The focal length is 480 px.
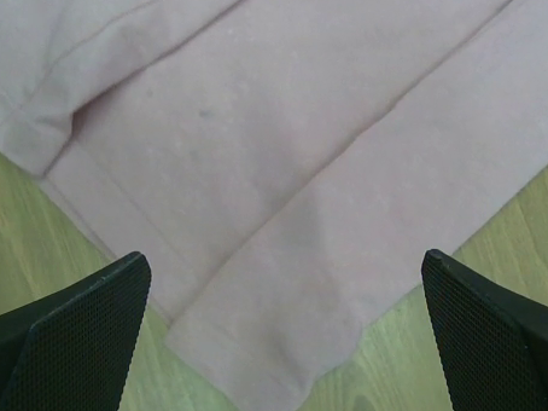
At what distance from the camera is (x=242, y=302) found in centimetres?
26.3

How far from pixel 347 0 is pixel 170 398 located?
24.4 centimetres

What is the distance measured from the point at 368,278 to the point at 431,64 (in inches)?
5.08

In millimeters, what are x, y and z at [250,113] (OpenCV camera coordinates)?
(-13, -52, 267)

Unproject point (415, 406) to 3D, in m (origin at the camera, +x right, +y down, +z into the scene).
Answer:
(0.082, 0.116, 0.269)

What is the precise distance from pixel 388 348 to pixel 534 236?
0.359ft

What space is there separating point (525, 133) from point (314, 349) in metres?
0.176

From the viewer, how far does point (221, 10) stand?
0.874ft

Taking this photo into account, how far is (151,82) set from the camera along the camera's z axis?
0.871 ft

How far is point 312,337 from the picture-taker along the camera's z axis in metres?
0.264

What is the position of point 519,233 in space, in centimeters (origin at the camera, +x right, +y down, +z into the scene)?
(14.5, 1.7, 27.2)

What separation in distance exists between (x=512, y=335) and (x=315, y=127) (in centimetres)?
19.7

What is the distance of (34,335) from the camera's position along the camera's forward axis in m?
0.090

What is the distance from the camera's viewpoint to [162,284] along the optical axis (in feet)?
0.870

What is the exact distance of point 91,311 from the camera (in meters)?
0.112

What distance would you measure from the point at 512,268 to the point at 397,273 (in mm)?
70

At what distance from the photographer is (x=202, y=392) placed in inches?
10.47

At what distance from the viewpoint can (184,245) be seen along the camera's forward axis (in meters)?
0.266
